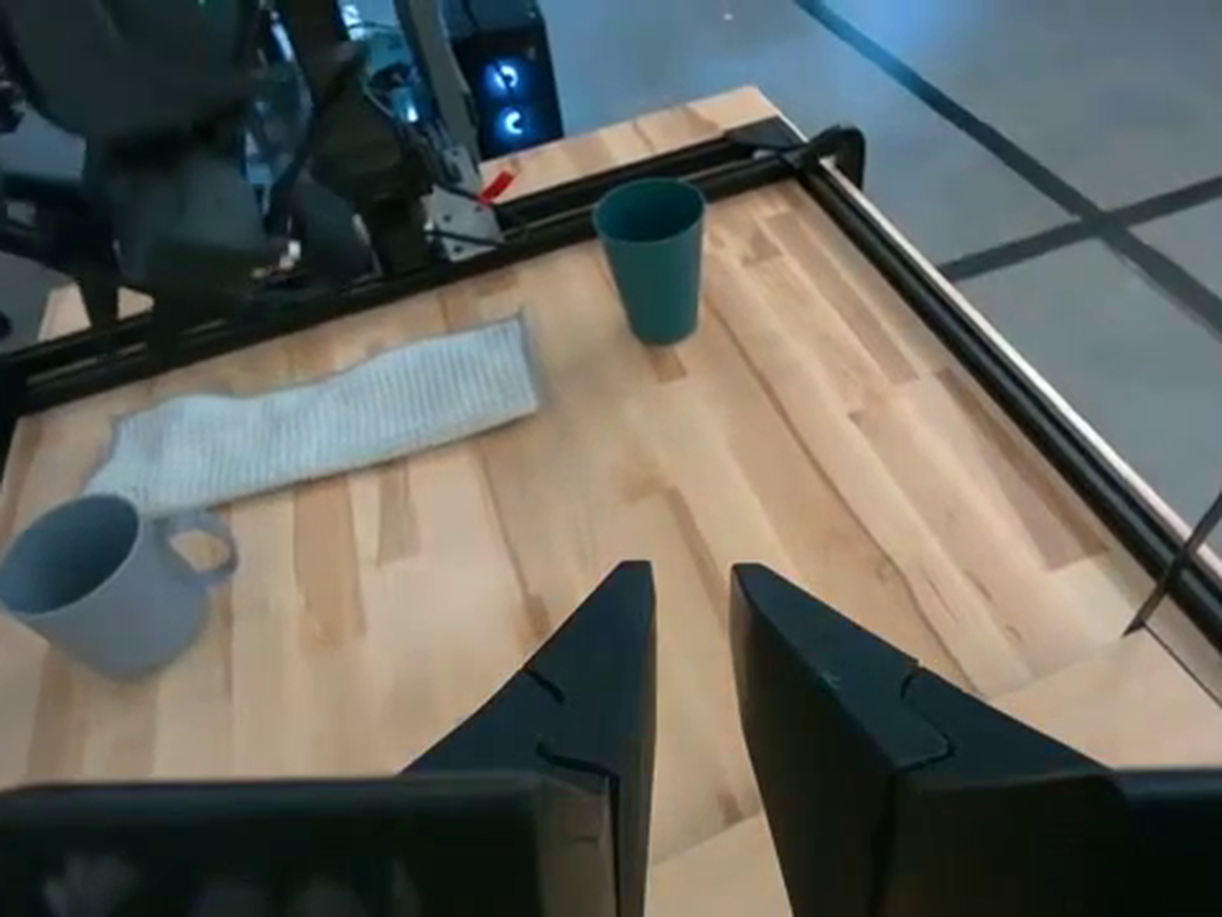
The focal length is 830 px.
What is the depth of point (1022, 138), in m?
2.262
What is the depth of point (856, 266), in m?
0.691
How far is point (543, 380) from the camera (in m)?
0.651
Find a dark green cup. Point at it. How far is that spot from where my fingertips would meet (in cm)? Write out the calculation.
Where the fingertips would meet: at (713, 596), depth ≈ 10.9 cm
Dark green cup: at (655, 255), depth ≈ 58.1 cm
Ahead = object depth - fingertip depth = 58.1 - 10.9 = 47.2 cm
Right of the fingertips ≈ 0.6 cm
Down from the fingertips ≈ -15.7 cm
Total distance = √(ahead² + right² + down²) = √(47.2² + 0.6² + (-15.7)²) = 49.7 cm
